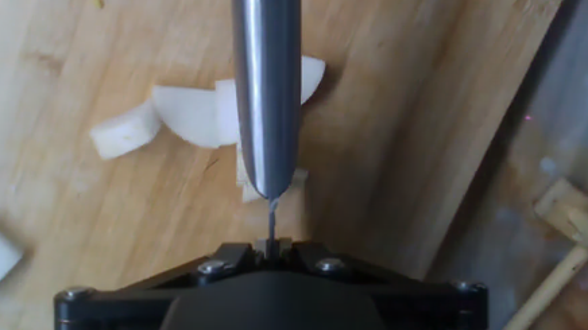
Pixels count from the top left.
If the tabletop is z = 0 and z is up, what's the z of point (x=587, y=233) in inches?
Its height is 0.6 in.
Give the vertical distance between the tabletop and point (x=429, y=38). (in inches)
It's 0.7 in up.
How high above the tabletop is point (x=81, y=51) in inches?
Its height is 0.7 in.
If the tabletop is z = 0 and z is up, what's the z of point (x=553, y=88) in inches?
Its height is 0.0 in.
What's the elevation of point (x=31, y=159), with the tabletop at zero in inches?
Its height is 0.7 in.
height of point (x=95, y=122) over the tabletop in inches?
Its height is 0.7 in.
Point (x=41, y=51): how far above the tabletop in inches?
Its height is 0.7 in.
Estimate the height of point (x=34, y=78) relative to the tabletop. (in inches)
It's 0.7 in up.
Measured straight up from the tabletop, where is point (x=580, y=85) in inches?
Its height is 0.0 in.
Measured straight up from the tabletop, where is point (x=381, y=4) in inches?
Its height is 0.7 in.
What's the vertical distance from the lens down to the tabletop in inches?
It's 11.5 in up.
